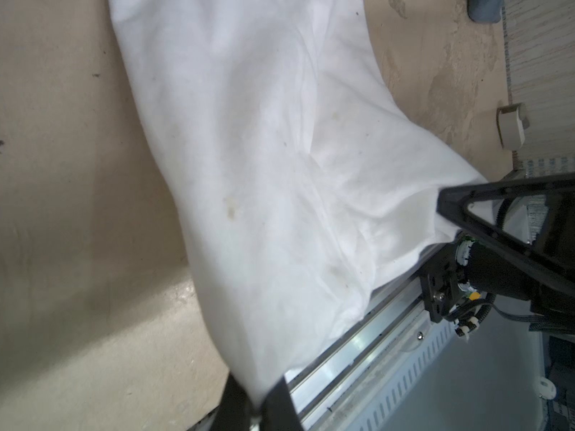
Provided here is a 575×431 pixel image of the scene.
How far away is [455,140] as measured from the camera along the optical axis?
0.359 metres

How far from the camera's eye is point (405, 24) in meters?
0.279

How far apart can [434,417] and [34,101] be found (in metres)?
0.487

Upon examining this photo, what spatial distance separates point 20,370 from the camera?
9.9cm

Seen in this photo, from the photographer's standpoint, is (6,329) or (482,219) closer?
(6,329)

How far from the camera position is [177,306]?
0.142m

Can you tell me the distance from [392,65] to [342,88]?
140mm

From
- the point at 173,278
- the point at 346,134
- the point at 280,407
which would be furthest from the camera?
the point at 346,134

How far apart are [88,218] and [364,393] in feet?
0.923

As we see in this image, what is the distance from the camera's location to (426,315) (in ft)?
1.066

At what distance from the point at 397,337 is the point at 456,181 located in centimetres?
19.5

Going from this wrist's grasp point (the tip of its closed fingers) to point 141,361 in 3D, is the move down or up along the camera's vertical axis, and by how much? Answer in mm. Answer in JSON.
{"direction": "down", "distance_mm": 31}

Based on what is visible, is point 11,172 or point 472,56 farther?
point 472,56

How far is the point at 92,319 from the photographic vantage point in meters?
0.116

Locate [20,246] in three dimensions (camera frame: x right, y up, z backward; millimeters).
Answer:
(-125, -14, -97)

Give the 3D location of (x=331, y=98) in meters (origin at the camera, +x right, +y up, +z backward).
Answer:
(0.027, 0.072, -0.162)

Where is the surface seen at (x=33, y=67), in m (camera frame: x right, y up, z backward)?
(-0.120, 0.066, -0.096)

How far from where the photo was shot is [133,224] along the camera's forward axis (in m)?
0.125

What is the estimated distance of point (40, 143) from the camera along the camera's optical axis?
3.91 inches

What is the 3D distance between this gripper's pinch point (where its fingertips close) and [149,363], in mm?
85

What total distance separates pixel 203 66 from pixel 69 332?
5.55 inches

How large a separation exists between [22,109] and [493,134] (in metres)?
0.573

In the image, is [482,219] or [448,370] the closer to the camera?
[482,219]

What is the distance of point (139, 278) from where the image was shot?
0.422 ft

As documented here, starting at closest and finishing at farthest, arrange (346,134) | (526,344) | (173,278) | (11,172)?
(11,172), (173,278), (346,134), (526,344)

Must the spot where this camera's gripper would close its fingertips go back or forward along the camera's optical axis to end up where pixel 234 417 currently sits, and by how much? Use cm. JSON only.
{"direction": "back", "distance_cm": 3.6}

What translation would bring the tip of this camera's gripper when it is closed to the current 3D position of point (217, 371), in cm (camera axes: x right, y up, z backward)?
(-3.4, -5.0, -6.6)
